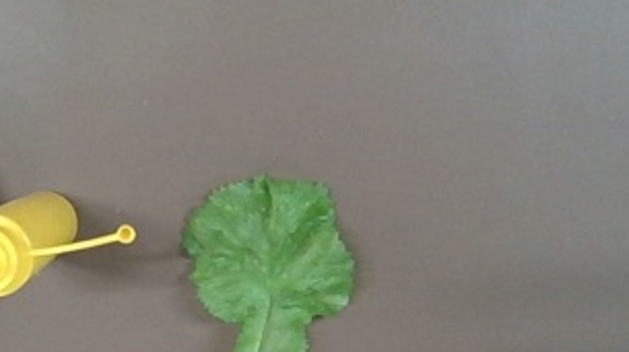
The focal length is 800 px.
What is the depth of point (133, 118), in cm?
57.0
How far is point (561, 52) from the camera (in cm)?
55.8
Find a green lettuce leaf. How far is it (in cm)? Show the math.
Location: (275, 266)
Endpoints: (202, 302), (349, 255)
Apparent span = √((349 - 202)² + (302 - 255)²) = 154 px
Physical span ≈ 11.0 cm
Distance = focal length × physical span / apparent span = 800 × 11.0 / 154 = 57.1 cm
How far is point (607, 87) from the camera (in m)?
0.561
